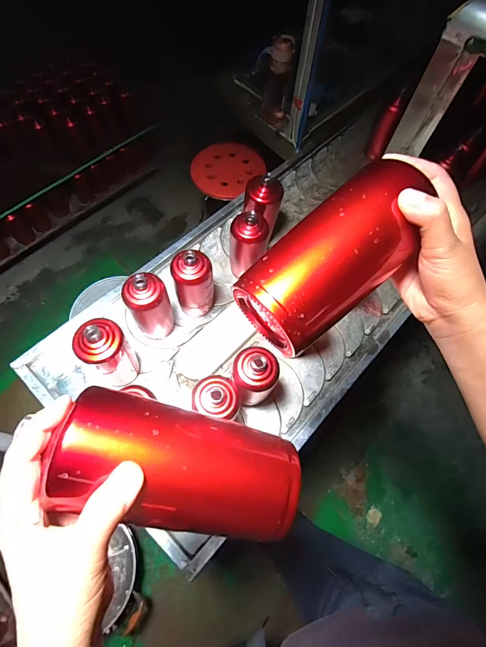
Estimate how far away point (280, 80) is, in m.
0.996
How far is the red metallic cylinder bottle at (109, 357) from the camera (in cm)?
64.2
